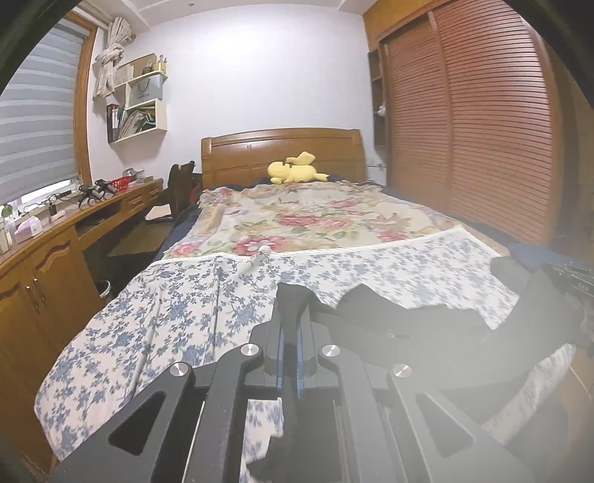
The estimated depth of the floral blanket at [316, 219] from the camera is 40 inches.
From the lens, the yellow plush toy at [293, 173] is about 62 inches away.
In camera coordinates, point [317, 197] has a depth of 55 inches.
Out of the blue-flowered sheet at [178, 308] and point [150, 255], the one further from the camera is point [150, 255].
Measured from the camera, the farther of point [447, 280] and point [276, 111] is point [276, 111].
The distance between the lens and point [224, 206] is 51 inches.
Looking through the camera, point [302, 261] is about 26 inches away.
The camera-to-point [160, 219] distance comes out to 51 inches.
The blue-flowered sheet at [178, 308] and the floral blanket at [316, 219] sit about 28 inches from each other.
